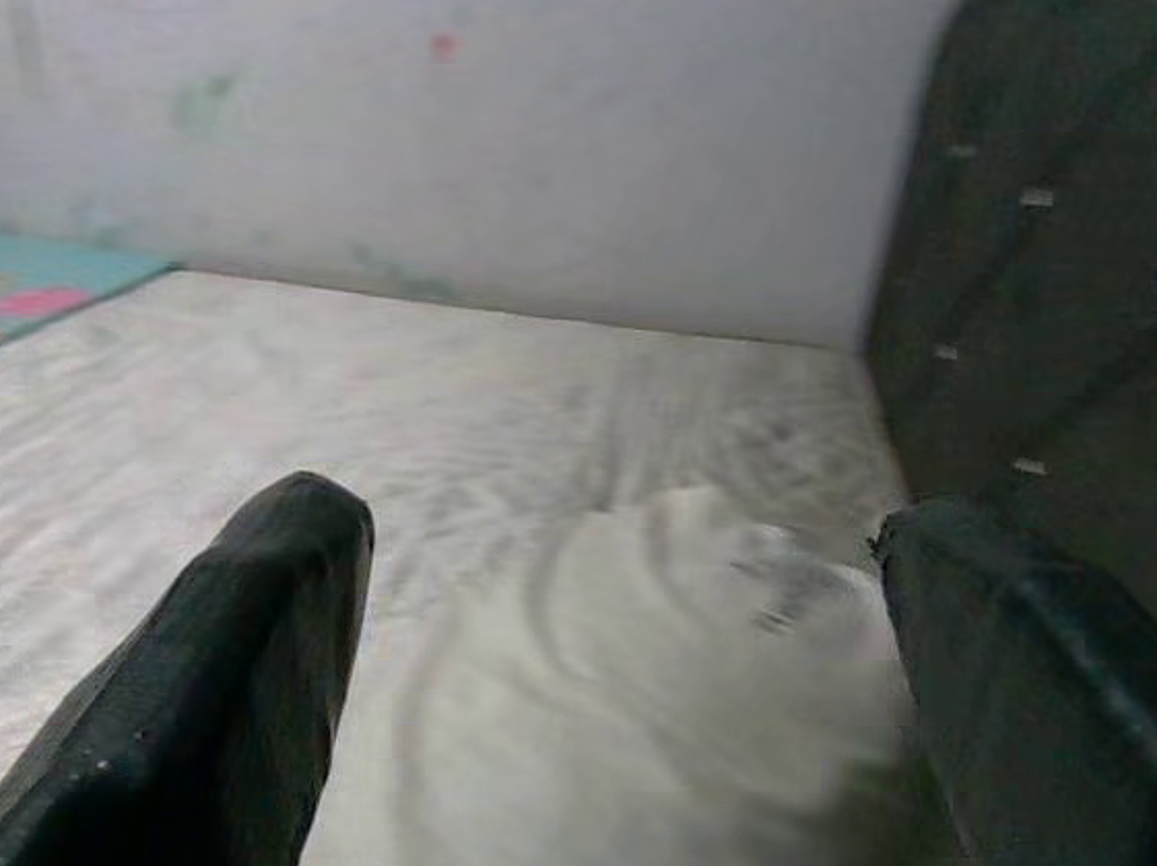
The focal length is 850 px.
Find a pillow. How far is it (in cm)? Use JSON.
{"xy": [642, 753], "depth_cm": 42.8}
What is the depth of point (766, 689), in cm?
48.7
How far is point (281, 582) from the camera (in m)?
0.072
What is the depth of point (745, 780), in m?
0.433
